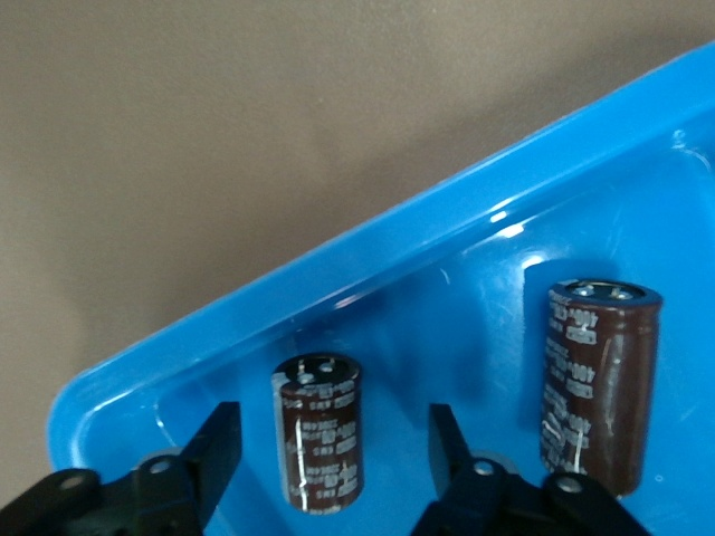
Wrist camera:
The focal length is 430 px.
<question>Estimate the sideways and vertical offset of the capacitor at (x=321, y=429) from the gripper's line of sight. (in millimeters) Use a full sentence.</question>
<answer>To line the gripper up with the capacitor at (x=321, y=429), it should move 2 millimeters to the left and 16 millimeters up.</answer>
